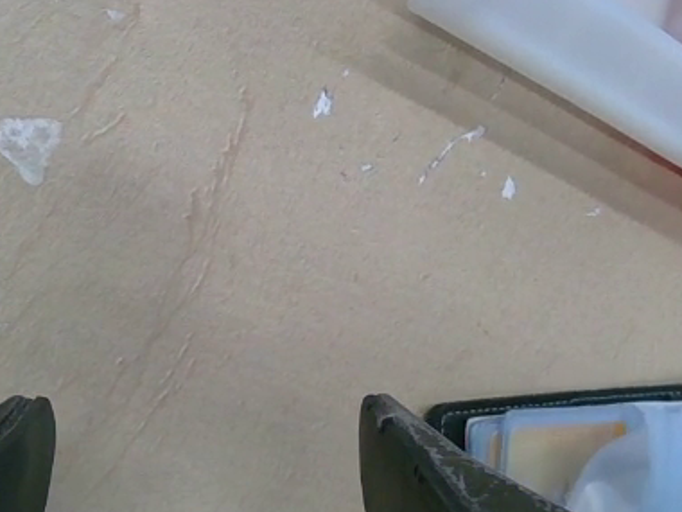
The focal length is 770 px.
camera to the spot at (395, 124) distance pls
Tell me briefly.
0.240m or so.
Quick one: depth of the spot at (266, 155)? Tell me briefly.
0.219m from the camera.
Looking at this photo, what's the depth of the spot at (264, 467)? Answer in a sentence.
It's 0.218m away.
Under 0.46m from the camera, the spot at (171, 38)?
yes
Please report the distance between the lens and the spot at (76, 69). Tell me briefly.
Roughly 0.194m from the viewpoint.
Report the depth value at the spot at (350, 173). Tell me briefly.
Roughly 0.232m.
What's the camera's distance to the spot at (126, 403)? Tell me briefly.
Approximately 0.199m.
